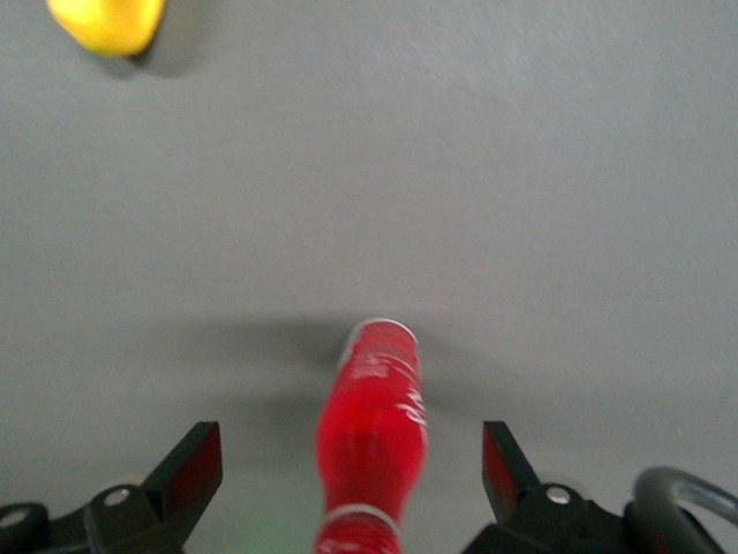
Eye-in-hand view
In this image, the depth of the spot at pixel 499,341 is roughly 31.1 centimetres.
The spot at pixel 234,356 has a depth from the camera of 31.7 centimetres.
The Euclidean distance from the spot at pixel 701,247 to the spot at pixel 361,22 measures 26.5 centimetres.
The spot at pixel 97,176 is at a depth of 29.1 centimetres.
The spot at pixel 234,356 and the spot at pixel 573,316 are 24.0 centimetres apart.
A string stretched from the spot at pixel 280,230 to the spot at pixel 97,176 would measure 12.6 centimetres.
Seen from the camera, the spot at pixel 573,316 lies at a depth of 30.6 centimetres.
